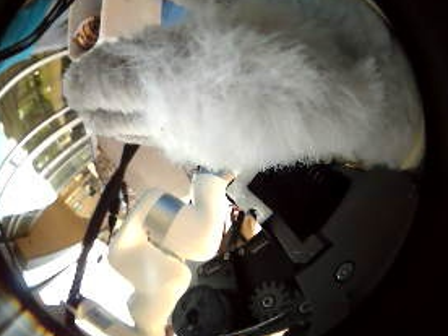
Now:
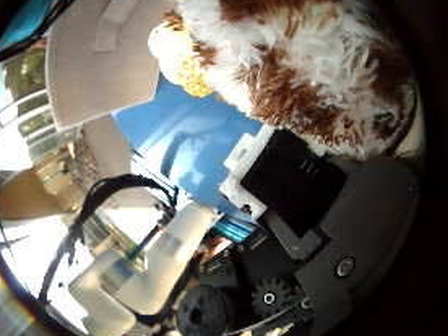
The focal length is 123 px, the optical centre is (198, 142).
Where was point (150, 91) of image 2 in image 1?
hidden
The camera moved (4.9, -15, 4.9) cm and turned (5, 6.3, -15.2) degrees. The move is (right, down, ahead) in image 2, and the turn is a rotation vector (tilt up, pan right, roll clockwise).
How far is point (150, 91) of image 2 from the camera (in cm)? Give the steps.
In image 1: hidden, so can't triangulate
Depth ≈ 20.1 cm
